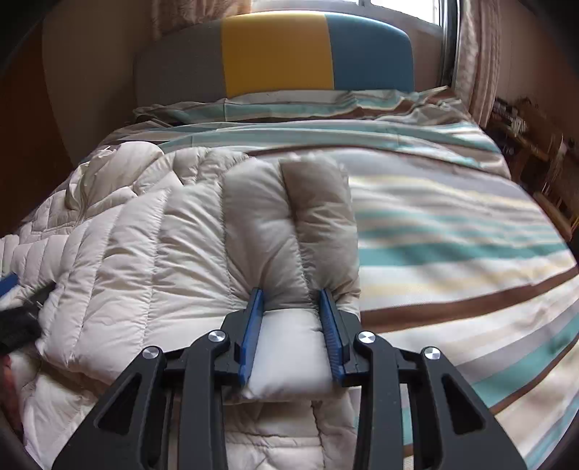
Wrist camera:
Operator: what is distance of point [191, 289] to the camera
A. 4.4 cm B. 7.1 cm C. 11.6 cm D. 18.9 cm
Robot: C
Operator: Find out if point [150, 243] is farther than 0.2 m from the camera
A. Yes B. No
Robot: B
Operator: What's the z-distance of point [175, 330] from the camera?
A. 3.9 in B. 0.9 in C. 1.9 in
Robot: A
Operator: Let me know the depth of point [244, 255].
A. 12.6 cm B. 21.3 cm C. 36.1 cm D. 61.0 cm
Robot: A
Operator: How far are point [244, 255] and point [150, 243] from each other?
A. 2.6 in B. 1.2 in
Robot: A
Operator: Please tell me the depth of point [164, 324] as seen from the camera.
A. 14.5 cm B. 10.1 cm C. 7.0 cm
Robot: B
